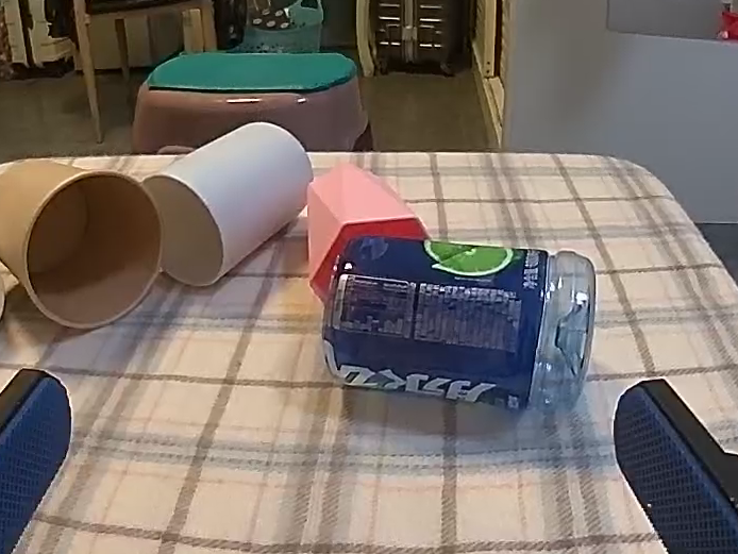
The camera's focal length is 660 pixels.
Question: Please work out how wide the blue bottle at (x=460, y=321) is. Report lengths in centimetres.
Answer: 6.5

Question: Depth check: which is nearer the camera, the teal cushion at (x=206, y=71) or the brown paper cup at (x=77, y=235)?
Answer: brown paper cup

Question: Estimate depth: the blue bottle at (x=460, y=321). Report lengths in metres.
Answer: 0.247

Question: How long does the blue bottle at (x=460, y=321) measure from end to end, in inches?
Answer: 4.1

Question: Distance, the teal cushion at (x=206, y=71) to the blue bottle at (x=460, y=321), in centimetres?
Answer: 76.9

